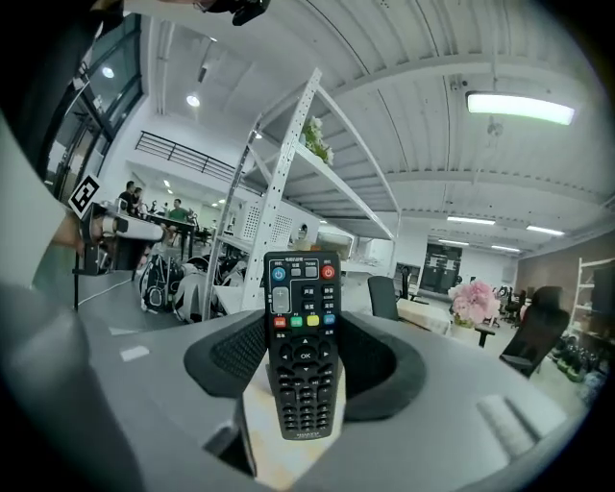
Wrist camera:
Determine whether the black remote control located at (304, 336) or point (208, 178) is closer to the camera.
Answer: the black remote control located at (304, 336)
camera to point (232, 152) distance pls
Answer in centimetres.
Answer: about 567.8 cm
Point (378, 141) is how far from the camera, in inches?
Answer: about 74.0 in
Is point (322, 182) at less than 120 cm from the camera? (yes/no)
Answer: yes
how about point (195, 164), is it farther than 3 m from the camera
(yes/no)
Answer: yes
